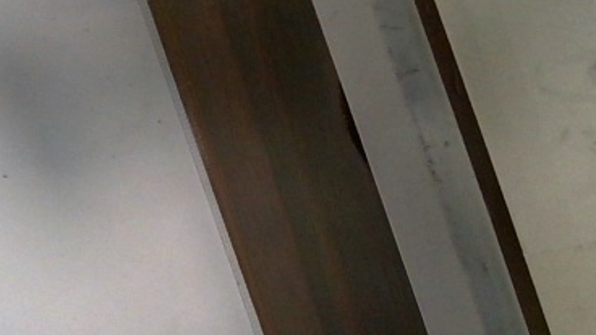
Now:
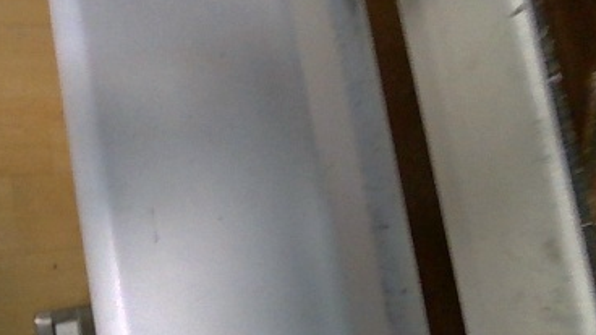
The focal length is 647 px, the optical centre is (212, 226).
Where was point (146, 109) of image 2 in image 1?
out of view
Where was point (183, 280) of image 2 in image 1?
out of view
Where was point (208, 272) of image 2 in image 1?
out of view
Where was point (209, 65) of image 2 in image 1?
out of view
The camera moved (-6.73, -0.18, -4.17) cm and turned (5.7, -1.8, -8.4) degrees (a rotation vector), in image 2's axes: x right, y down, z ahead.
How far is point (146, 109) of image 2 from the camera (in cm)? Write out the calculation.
Same point in image 1: out of view, so can't triangulate
Depth by eye ≈ 26.9 cm
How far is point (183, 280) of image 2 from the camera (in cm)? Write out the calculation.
Same point in image 1: out of view, so can't triangulate
Depth by eye ≈ 26.1 cm
